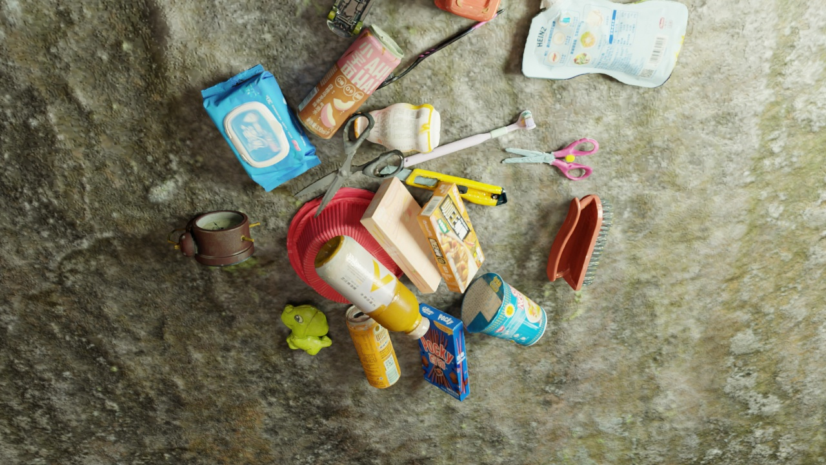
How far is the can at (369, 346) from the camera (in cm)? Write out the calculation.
Edge pixels: (353, 305), (385, 388)
True span parallel to the image plane ≈ 14.4 cm
Span in the image = √((385 - 353)² + (388 - 305)²) = 89 px
Focal length ≈ 590 px
Depth = focal length × true span / span in the image = 590 × 14.4 / 89 = 95.5 cm
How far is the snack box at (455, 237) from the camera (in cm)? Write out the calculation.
Edge pixels: (433, 191), (469, 282)
True span parallel to the image plane ≈ 14.0 cm
Span in the image = √((469 - 433)² + (282 - 191)²) = 98 px
Depth = focal length × true span / span in the image = 590 × 14.0 / 98 = 84.3 cm
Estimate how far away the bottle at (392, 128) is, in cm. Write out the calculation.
Edge pixels: (353, 125), (440, 131)
True span parallel to the image plane ≈ 11.3 cm
Span in the image = √((440 - 353)² + (131 - 125)²) = 87 px
Depth = focal length × true span / span in the image = 590 × 11.3 / 87 = 76.6 cm
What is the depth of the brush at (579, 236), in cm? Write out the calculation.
Edge pixels: (596, 194), (566, 282)
True span parallel to the image plane ≈ 13.7 cm
Span in the image = √((596 - 566)² + (282 - 194)²) = 93 px
Depth = focal length × true span / span in the image = 590 × 13.7 / 93 = 86.9 cm
